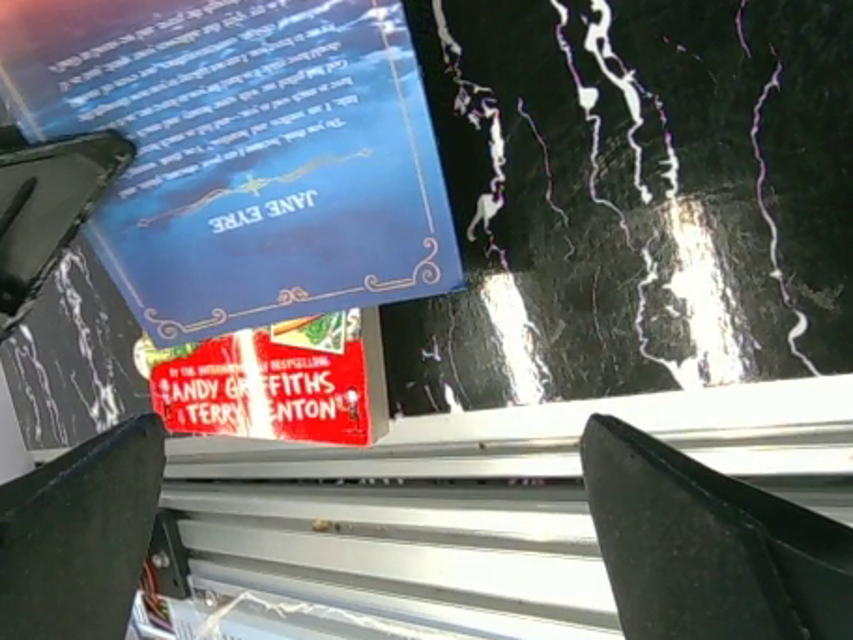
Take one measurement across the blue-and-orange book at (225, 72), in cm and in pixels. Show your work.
True span ≈ 14.7 cm
Opposite edges: (15, 114), (407, 36)
Apparent span = √((407 − 15)² + (114 − 36)²) = 400 px
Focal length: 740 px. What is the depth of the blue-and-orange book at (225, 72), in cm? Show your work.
Distance from the camera = focal length × true span ÷ apparent span = 740 × 14.7 ÷ 400 = 27.2 cm
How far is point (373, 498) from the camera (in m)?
0.377
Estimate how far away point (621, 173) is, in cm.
24.0
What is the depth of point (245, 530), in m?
0.474
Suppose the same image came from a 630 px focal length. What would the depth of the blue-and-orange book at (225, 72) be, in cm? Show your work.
Distance from the camera = focal length × true span ÷ apparent span = 630 × 14.7 ÷ 400 = 23.2 cm
